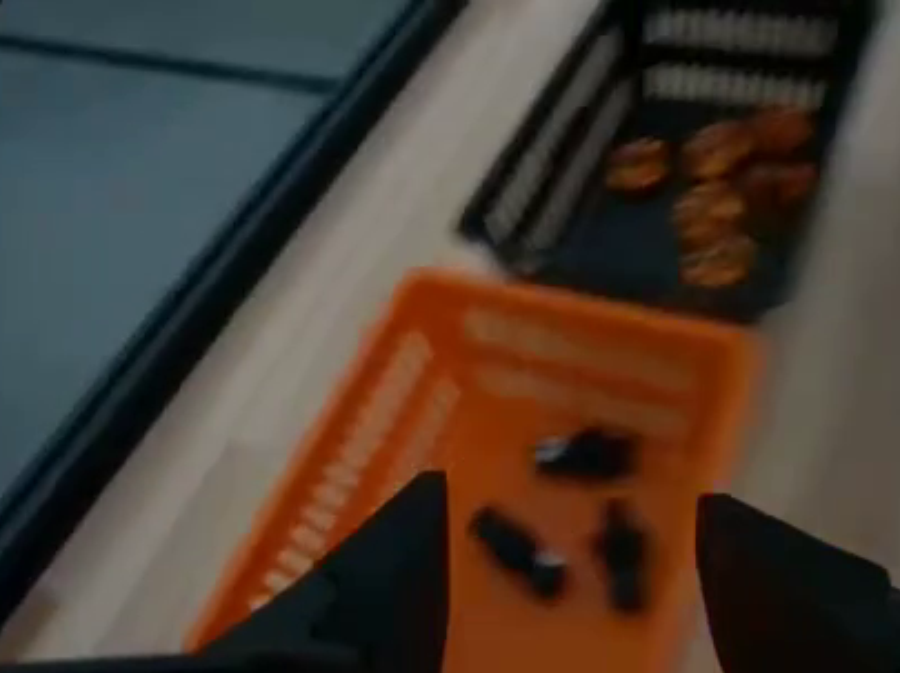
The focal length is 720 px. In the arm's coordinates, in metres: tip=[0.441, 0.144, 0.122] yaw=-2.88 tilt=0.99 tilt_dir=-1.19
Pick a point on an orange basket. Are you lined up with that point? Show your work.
Orange basket: at (390, 434)
Spot straight below the gripper: (639, 656)
Error right in the image ≈ -0.077 m
Error up in the image ≈ 0.082 m
Image right, in the arm's axes = (cos(yaw), sin(yaw)) = (cos(-2.88), sin(-2.88)) = (-0.966, -0.259)
Image up, in the arm's axes = (-sin(yaw), cos(yaw)) = (0.259, -0.966)
Move = error right × image right + error up × image up = -0.077 × (-0.966, -0.259) + 0.082 × (0.259, -0.966) = (0.096, -0.059) m
New position = tip + move = (0.441, 0.144) + (0.096, -0.059) = (0.537, 0.085) m
Length of the move = √(0.096² + (-0.059)²) = 0.113 m
Lined up (within 0.02 m)? 0.113 ≥ 0.02, so no
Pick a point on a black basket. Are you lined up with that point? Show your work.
Black basket: at (547, 165)
Spot straight below the gripper: (639, 656)
Error right in the image ≈ -0.021 m
Error up in the image ≈ 0.193 m
Image right, in the arm's axes = (cos(yaw), sin(yaw)) = (cos(-2.88), sin(-2.88)) = (-0.966, -0.259)
Image up, in the arm's axes = (-sin(yaw), cos(yaw)) = (0.259, -0.966)
Move = error right × image right + error up × image up = -0.021 × (-0.966, -0.259) + 0.193 × (0.259, -0.966) = (0.070, -0.181) m
New position = tip + move = (0.441, 0.144) + (0.070, -0.181) = (0.511, -0.037) m
Length of the move = √(0.070² + (-0.181)²) = 0.194 m
Lined up (within 0.02 m)? 0.194 ≥ 0.02, so no
